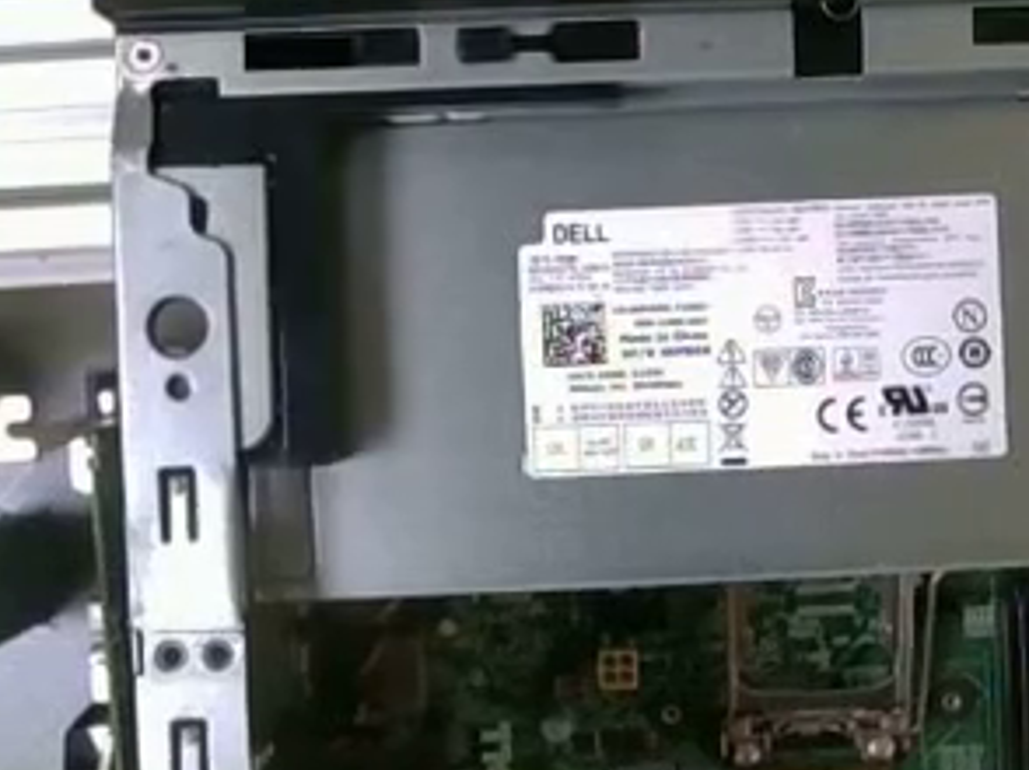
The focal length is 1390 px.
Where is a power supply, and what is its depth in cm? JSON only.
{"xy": [687, 372], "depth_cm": 22.3}
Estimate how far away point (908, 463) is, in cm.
22.3
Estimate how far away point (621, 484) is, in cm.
22.3
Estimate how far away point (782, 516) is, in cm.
22.3
